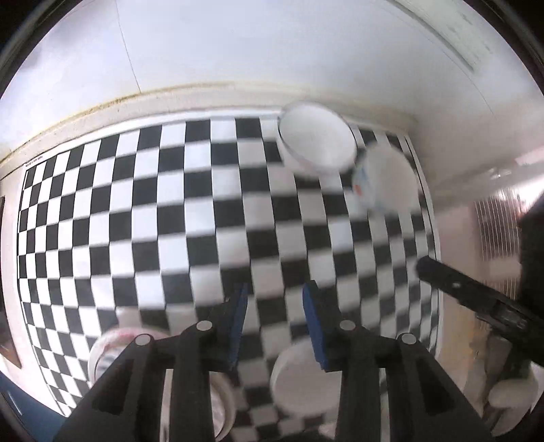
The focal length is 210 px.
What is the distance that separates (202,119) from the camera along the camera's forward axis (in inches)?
10.86

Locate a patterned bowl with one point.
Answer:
(108, 354)

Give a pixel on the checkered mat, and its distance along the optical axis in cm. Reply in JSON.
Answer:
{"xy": [170, 211], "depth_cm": 24.6}

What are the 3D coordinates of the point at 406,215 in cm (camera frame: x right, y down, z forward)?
(25.7, -3.0, 34.5)

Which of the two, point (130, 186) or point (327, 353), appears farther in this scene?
point (130, 186)

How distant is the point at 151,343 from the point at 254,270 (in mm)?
197

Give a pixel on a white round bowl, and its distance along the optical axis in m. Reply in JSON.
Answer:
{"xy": [316, 143], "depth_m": 0.296}

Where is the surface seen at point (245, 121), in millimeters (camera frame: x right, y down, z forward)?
(-45, -172, 292)

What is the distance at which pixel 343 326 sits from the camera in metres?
0.077

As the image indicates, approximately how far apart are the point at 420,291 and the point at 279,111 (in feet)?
1.401

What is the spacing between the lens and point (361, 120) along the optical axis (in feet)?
1.174

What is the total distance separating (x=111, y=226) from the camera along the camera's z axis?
22.1cm

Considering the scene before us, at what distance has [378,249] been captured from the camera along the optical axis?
314 mm

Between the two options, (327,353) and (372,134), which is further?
(372,134)

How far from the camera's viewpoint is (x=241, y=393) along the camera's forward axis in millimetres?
225

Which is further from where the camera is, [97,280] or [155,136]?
[155,136]

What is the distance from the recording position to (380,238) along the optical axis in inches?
12.53

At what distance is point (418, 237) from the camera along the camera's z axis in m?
0.346

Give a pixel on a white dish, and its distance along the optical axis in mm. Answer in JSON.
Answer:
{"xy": [299, 384], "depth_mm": 245}

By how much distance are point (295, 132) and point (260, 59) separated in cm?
12.7

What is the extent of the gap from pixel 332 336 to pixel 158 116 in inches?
14.00
